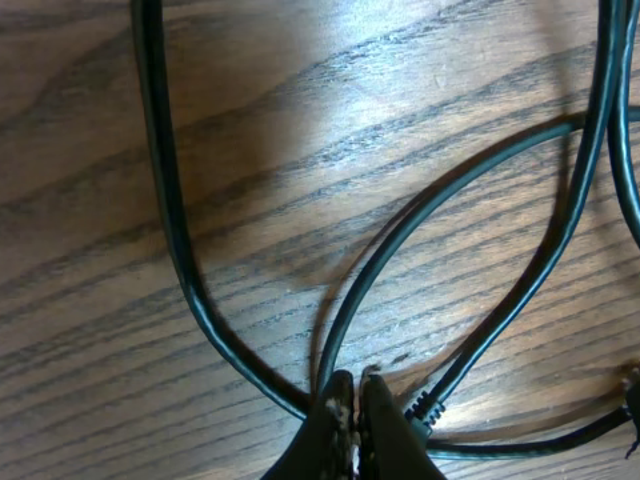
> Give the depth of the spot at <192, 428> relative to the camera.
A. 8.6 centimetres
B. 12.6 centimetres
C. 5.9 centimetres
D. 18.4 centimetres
B. 12.6 centimetres
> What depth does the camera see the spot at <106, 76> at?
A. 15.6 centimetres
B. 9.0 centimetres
B. 9.0 centimetres
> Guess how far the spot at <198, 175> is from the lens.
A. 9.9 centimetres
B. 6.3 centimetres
A. 9.9 centimetres
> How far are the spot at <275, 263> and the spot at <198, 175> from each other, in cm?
2.8 centimetres
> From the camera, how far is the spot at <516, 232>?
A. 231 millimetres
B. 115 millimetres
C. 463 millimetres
B. 115 millimetres
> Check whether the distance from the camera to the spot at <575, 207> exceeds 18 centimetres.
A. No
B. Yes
A. No
